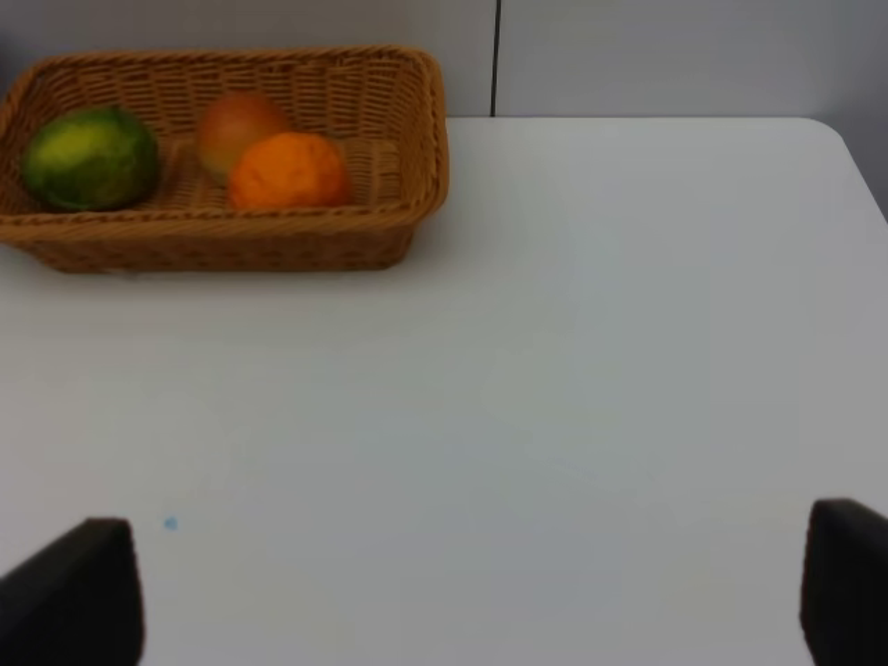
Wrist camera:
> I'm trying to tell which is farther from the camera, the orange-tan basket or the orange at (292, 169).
orange-tan basket
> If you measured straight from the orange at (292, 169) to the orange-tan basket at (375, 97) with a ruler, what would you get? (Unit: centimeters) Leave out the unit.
14.3
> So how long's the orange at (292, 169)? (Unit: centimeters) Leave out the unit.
6.9
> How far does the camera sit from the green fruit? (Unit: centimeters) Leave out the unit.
51.6
